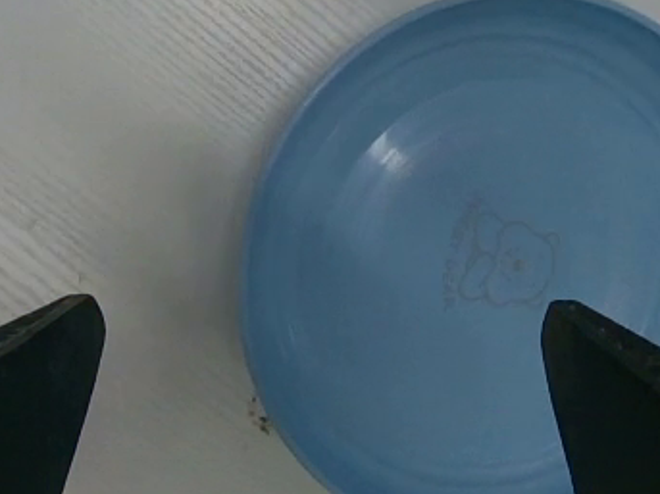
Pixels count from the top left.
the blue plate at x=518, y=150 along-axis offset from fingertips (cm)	11
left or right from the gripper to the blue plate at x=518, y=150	right
